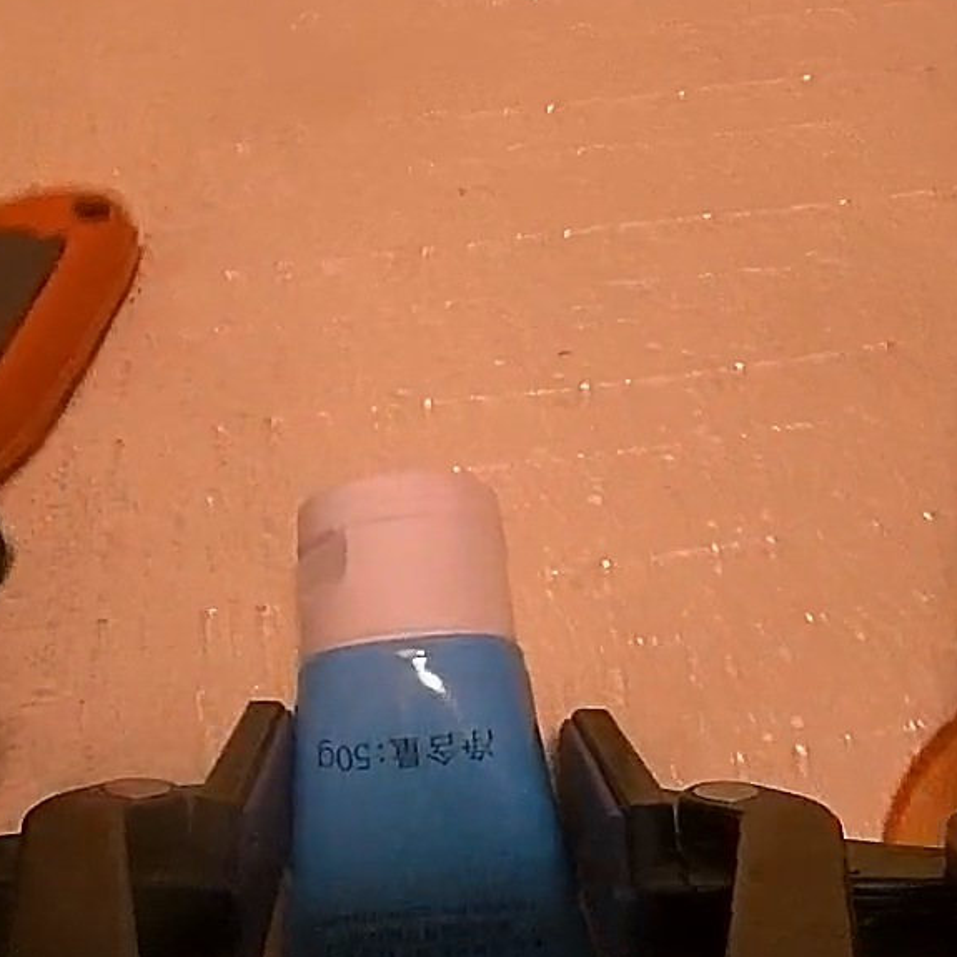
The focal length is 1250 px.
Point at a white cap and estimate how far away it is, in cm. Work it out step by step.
Location: (398, 553)
Opposite edges: (299, 571), (505, 549)
Apparent size = √((505 - 299)² + (571 - 549)²) = 207 px
True size ≈ 2.4 cm
Distance from the camera = focal length × true size / apparent size = 1250 × 2.4 / 207 = 14.5 cm
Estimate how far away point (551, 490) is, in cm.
19.7
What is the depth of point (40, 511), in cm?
20.6
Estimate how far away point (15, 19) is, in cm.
27.3
